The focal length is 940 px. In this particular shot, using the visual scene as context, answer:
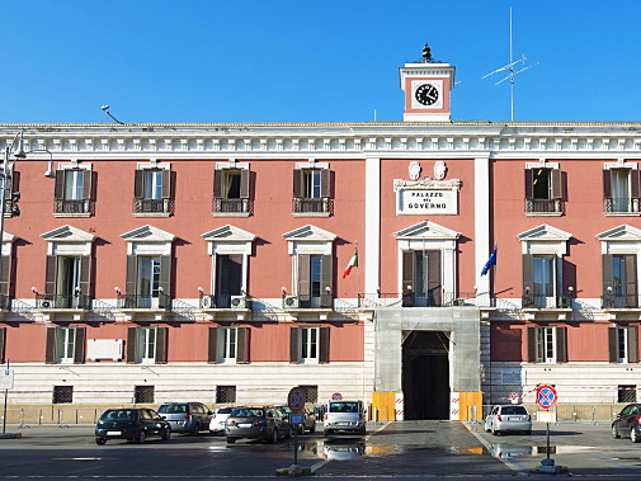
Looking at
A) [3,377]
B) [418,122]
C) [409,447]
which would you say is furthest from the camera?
[418,122]

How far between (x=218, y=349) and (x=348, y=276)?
7.27m

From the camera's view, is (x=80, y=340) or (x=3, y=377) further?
(x=80, y=340)

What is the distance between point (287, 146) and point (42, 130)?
1236 centimetres

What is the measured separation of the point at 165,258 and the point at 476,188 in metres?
15.8

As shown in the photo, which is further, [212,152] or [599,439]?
[212,152]

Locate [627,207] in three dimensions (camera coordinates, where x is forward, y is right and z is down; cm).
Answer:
(4549, 1529, -162)

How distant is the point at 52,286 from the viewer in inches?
1900

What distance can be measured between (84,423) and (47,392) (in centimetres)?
266

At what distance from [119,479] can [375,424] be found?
75.9 feet

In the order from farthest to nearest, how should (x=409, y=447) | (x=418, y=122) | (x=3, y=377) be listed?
(x=418, y=122)
(x=3, y=377)
(x=409, y=447)

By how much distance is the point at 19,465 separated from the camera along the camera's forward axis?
1008 inches

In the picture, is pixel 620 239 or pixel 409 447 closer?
pixel 409 447

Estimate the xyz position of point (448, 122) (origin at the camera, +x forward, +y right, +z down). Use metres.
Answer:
(46.41, 6.40, -5.91)

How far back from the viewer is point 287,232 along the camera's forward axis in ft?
155

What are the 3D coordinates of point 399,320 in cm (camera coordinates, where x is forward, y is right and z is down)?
(4479, 377, 381)

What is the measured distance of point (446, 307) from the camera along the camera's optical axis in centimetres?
4468

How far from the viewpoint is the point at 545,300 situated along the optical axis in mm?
44962

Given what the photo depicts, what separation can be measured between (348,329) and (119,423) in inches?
577

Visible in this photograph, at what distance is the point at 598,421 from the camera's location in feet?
142

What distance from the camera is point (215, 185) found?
158ft

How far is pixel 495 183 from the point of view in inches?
1829

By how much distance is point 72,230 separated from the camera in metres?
48.4
